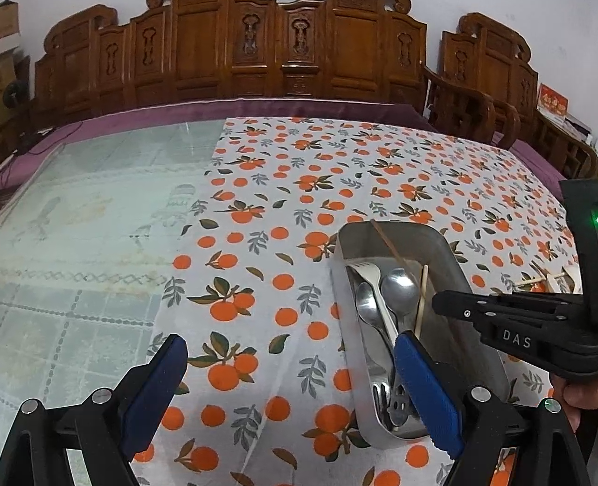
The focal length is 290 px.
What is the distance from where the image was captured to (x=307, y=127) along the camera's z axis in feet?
1.99

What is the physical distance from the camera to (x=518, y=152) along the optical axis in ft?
3.23

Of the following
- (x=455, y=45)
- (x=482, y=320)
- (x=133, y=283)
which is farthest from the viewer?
(x=455, y=45)

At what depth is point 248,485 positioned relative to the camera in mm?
153

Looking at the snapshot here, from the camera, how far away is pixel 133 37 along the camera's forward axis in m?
0.94

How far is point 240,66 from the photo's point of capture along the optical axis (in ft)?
3.58

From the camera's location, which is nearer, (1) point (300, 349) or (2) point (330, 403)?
(2) point (330, 403)

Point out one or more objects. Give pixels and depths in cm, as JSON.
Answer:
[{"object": "metal tray", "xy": [442, 261], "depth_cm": 28.5}, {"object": "fork", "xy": [367, 275], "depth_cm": 28.1}]

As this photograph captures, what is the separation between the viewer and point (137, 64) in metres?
1.02

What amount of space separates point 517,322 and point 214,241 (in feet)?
1.02

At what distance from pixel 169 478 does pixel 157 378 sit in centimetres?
15.6

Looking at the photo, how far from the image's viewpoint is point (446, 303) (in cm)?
20.2

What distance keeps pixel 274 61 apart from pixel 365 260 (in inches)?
44.95

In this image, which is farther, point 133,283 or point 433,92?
point 433,92

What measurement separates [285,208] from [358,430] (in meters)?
0.28

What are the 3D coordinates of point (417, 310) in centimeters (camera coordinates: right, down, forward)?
(12.3, 6.9, 27.3)

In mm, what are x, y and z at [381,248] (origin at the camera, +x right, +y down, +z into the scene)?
(93, 6, 314)

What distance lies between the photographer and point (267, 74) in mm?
1114
